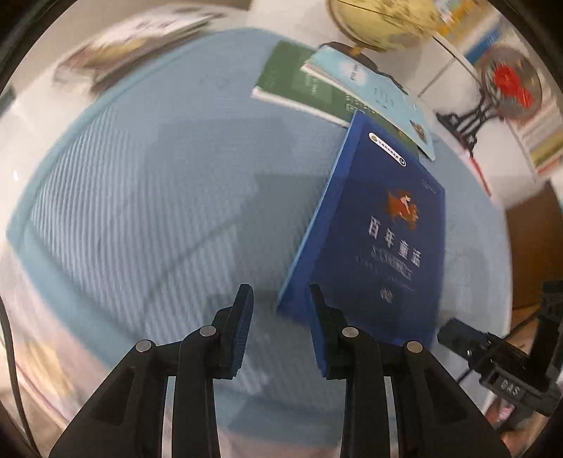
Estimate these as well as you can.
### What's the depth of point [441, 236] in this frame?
0.200 meters, roughly.

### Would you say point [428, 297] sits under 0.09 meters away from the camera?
no

